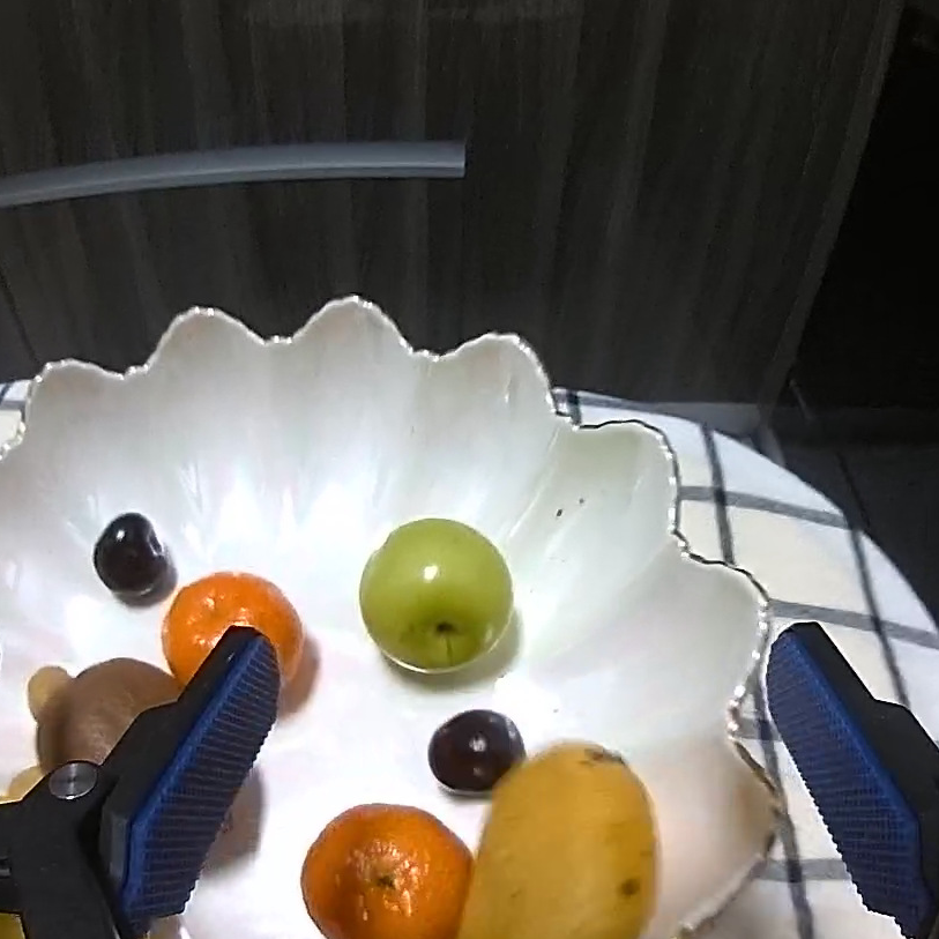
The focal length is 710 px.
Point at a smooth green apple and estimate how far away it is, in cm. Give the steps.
Location: (434, 591)
Edges: (400, 525), (471, 666)
Size in pixels = sqrt((471 - 400)^2 + (666 - 525)^2) = 158 px
Actual size: about 4.9 cm
Distance = focal length * actual size / size in pixels = 710 * 4.9 / 158 = 22.0 cm
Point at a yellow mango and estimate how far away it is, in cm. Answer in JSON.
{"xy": [556, 884], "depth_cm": 13.8}
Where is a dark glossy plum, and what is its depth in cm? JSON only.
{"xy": [133, 556], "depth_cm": 22.5}
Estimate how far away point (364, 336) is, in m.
0.262
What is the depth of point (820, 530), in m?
0.292
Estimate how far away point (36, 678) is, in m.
0.191
